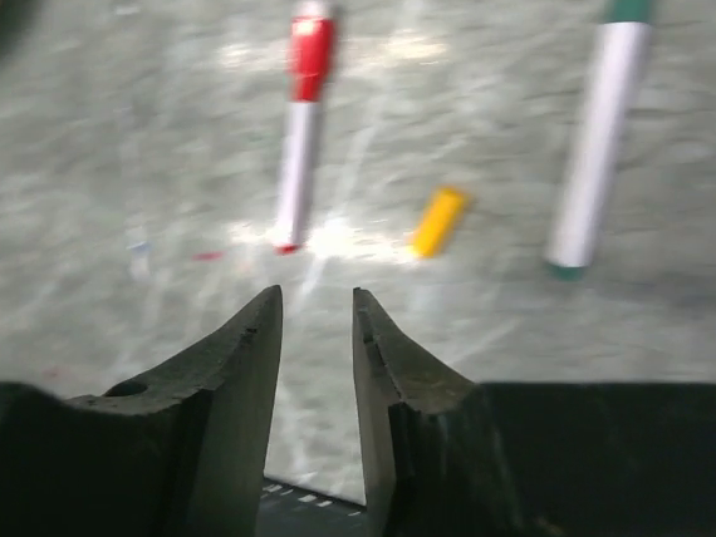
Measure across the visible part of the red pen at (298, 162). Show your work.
Physical size ~ 11.0 cm
Edges: (289, 252), (316, 0)
Size in the image = sqrt((316 - 289)**2 + (252 - 0)**2) = 253 px
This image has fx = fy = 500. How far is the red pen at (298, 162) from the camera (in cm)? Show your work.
Distance = focal length * physical size / size in the image = 500 * 11.0 / 253 = 21.7 cm
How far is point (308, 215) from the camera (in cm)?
23.5
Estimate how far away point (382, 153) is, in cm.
21.5
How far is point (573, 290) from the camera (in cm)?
19.8
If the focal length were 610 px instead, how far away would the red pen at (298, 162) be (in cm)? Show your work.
Distance = focal length * physical size / size in the image = 610 * 11.0 / 253 = 26.5 cm
